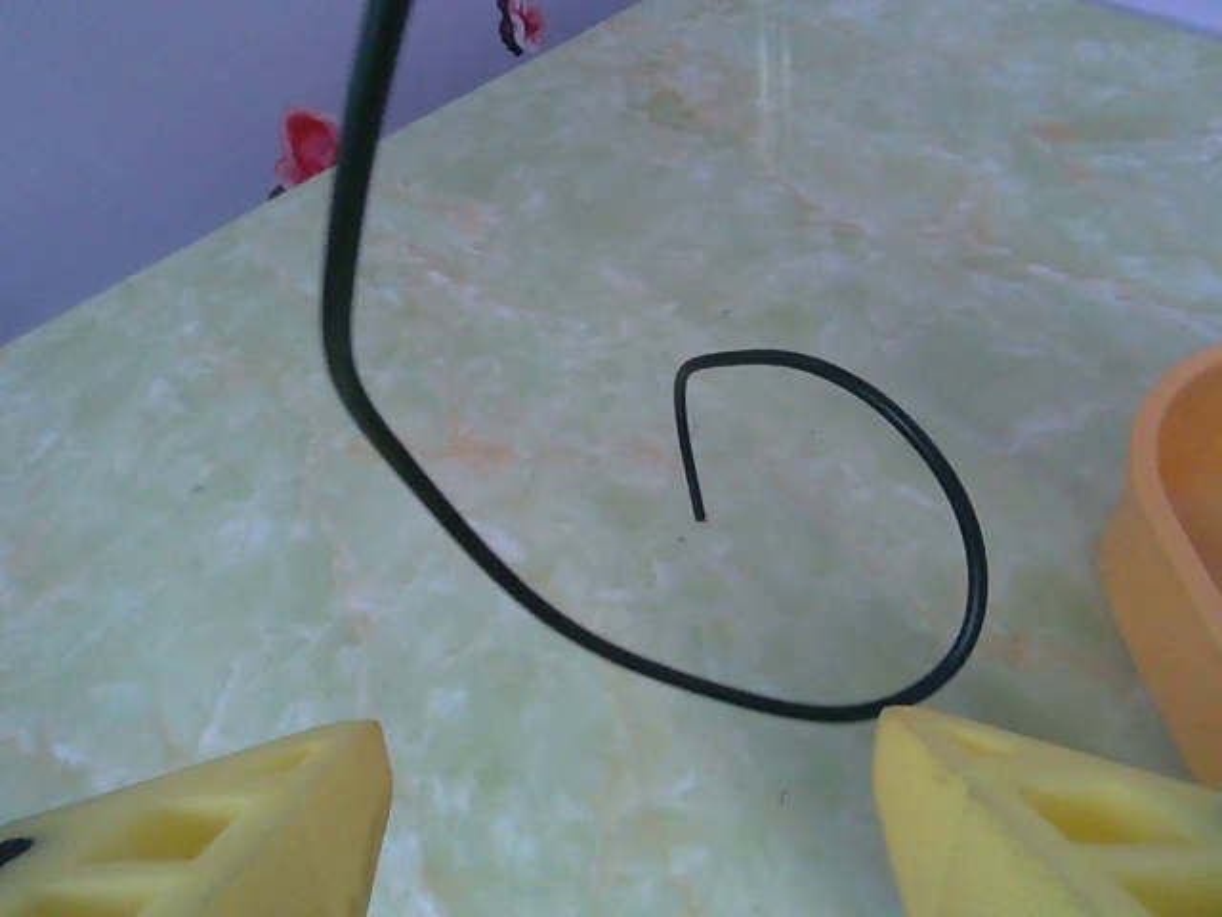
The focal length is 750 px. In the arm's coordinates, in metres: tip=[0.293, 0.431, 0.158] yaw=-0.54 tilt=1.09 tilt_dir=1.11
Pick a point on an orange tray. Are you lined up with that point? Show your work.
Orange tray: pixel (1159, 554)
Spot straight below the gripper: (714, 898)
Error right in the picture ~ 0.116 m
Error up in the picture ~ 0.059 m
Picture right, in the arm's axes = (cos(yaw), sin(yaw)) = (cos(-0.54), sin(-0.54)) = (0.858, -0.514)
Picture up, in the arm's axes = (-sin(yaw), cos(yaw)) = (0.514, 0.858)
Move = error right * picture right + error up * picture up = 0.116 * (0.858, -0.514) + 0.059 * (0.514, 0.858) = (0.130, -0.009) m
New position = tip + move = (0.293, 0.431) + (0.130, -0.009) = (0.423, 0.422) m
Distance to move = sqrt(0.130**2 + (-0.009)**2) = 0.130 m
Lined up (within 0.02 m)? 0.130 >= 0.02, so no
